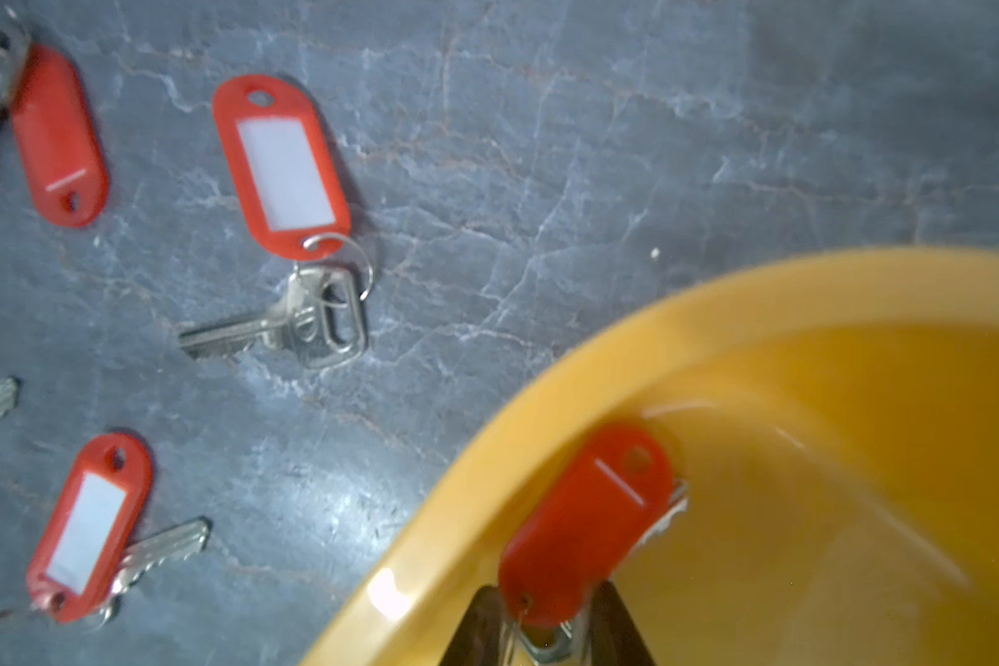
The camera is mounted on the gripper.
length of the red key near <268, 126> (millimetres) ... 49
viewer distance to the red key near <268, 126> (millimetres) ... 103
